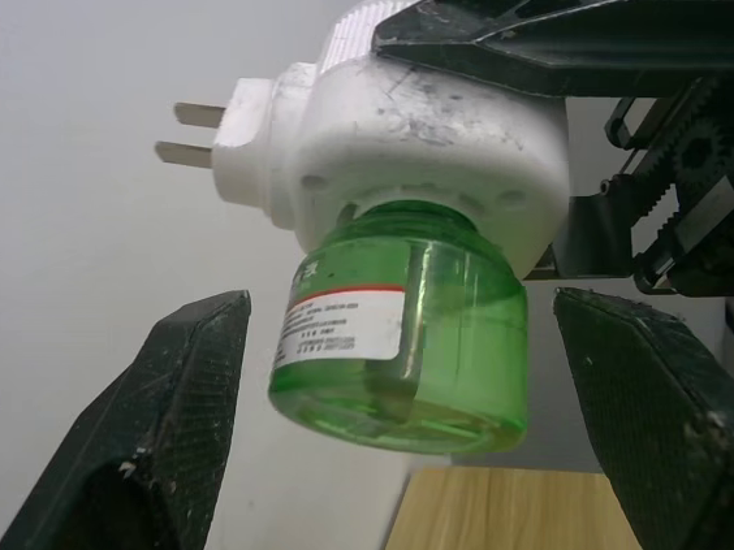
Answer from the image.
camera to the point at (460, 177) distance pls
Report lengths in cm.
8.1cm
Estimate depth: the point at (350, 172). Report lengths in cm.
8.4cm
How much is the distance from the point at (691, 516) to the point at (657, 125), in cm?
8.8cm
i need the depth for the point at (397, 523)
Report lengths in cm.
53.4cm
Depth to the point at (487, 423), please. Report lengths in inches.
2.9in
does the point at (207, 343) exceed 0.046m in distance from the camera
yes
